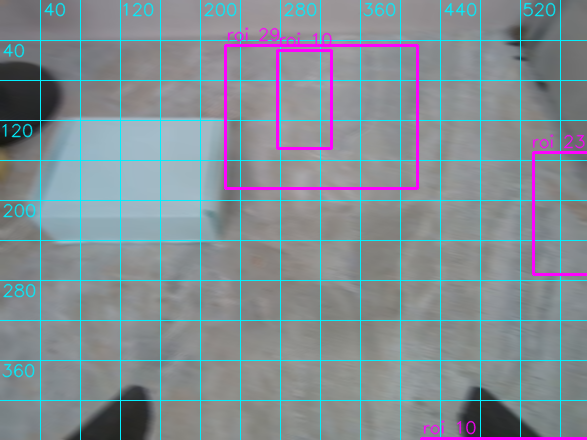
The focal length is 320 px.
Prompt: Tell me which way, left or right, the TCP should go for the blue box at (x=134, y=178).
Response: Left

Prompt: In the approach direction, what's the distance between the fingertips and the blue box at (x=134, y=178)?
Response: About 21.0 centimetres

